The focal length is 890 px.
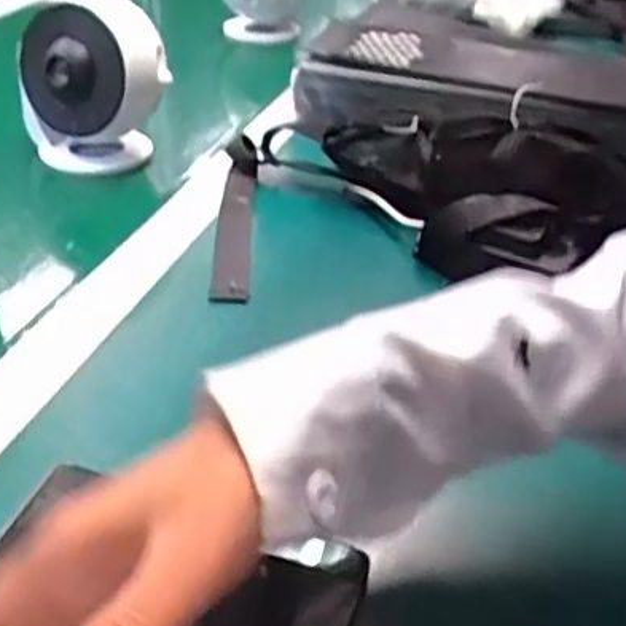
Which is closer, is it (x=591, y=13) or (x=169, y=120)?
(x=591, y=13)

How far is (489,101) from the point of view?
79.1cm

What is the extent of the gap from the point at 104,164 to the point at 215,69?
495mm

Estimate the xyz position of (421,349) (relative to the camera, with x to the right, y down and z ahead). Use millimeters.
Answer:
(36, 12, 297)

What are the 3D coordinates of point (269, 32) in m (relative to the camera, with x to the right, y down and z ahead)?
(-0.053, -0.342, 1.090)

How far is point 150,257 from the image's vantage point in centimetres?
60.8

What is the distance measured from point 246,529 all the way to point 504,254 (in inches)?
15.08

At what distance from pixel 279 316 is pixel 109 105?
25.3 cm

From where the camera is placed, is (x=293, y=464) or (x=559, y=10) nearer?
(x=293, y=464)

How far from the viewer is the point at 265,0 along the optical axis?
1.04 metres

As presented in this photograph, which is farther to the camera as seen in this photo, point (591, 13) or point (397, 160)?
point (591, 13)

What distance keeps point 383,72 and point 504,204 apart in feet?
0.87

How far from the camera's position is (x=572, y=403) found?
1.062 feet

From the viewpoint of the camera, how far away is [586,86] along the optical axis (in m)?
0.86

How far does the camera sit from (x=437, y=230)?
0.61 meters

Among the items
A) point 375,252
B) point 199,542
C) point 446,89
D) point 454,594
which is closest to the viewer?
point 199,542

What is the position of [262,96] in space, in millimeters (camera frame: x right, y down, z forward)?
(-68, -289, 1192)

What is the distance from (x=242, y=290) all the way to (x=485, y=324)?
0.920ft

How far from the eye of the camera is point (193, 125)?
136.1 cm

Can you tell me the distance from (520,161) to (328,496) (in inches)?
17.21

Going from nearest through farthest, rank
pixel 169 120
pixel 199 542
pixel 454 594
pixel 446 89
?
pixel 199 542
pixel 454 594
pixel 446 89
pixel 169 120

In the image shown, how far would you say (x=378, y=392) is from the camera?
0.29 meters

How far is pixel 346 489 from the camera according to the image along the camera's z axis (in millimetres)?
271
